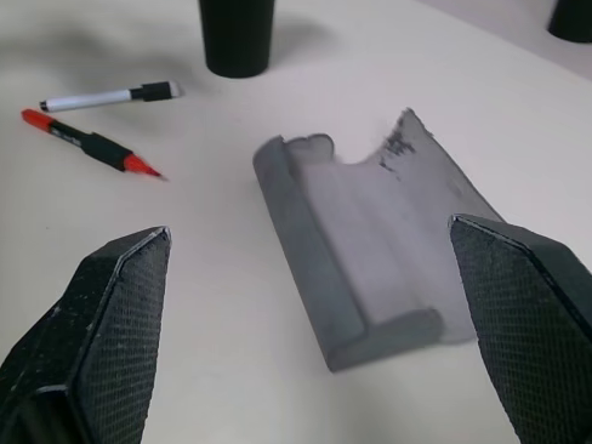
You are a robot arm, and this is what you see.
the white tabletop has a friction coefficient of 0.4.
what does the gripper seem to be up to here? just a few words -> folding or unfolding a grey sheet
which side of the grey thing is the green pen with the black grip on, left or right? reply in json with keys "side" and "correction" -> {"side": "left", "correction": "the pen with the black grip is red, not green"}
Is the spot at pixel (552, 437) at less than 2.1 in from the camera? -> No
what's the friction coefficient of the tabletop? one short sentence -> the tabletop's friction coefficient is 0.4.
Are the camera and the shorter marker seen at (111, 97) more than 31 in apart? -> No
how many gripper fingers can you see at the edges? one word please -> two
